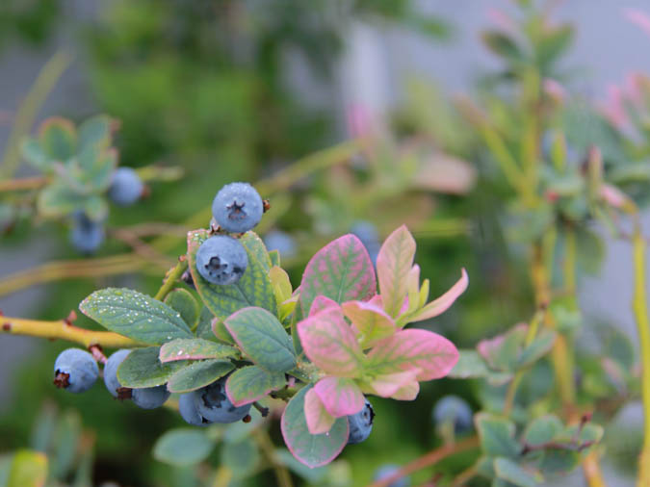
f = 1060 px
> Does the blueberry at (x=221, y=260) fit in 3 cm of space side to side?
Yes
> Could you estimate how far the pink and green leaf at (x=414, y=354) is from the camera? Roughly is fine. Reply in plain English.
Roughly 25 cm from the viewpoint.
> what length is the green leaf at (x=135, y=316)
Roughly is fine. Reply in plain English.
3 cm, roughly.
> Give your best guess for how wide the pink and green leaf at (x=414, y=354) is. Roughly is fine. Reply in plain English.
Just about 1 cm.
